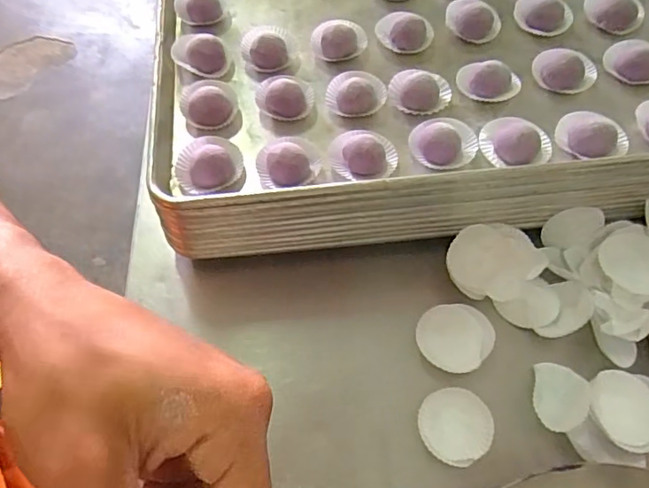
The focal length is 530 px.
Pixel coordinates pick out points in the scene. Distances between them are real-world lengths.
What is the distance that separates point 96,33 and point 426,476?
6.420 feet

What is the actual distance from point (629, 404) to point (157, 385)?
43.8 centimetres

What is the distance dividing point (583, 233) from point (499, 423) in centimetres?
20.4

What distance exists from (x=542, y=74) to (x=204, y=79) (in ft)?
1.120

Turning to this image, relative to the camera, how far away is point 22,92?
1.799 metres

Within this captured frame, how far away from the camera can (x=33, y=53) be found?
6.031ft

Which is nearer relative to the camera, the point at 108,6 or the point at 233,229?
the point at 233,229

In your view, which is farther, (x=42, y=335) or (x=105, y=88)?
(x=105, y=88)

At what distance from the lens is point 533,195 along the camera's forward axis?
48.7cm

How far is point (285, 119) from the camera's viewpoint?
503 millimetres

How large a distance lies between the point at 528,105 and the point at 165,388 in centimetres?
47.5

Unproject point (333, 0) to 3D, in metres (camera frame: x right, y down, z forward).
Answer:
(0.010, -0.282, 0.595)

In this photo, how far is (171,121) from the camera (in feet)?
1.666

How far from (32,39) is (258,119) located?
5.850ft

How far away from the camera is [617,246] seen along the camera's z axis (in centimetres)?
50.6

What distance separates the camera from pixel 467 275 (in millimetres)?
512

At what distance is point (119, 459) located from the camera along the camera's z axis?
0.504 feet

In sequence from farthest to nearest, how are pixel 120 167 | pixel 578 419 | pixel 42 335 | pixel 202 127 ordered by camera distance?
pixel 120 167 → pixel 202 127 → pixel 578 419 → pixel 42 335

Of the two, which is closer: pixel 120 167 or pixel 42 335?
pixel 42 335

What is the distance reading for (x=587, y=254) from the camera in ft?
1.719

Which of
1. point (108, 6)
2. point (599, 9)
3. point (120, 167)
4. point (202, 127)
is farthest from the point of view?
point (108, 6)

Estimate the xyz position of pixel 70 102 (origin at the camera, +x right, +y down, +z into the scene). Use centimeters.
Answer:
(-87.3, -48.9, 177.6)

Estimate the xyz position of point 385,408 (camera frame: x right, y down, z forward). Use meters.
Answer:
(0.053, 0.143, 0.471)
